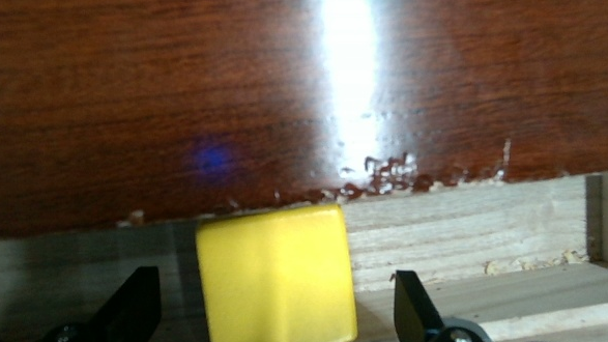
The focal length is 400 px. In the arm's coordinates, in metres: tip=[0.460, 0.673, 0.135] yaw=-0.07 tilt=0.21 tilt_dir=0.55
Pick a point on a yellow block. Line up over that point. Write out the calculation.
Yellow block: at (274, 284)
Where the gripper would land: (280, 280)
Gap right in the image ≈ -0.006 m
Gap up in the image ≈ 0.011 m
Image right, in the arm's axes = (cos(yaw), sin(yaw)) = (cos(-0.07), sin(-0.07)) = (0.998, -0.070)
Image up, in the arm's axes = (-sin(yaw), cos(yaw)) = (0.070, 0.998)
Move = gap right × image right + gap up × image up = -0.006 × (0.998, -0.070) + 0.011 × (0.070, 0.998) = (-0.005, 0.011) m
Goal = tip + move = (0.460, 0.673) + (-0.005, 0.011) = (0.455, 0.684) m
Distance to move = √((-0.005)² + 0.011²) = 0.012 m
Lined up before the move (within 0.02 m)? 0.012 < 0.02, so yes
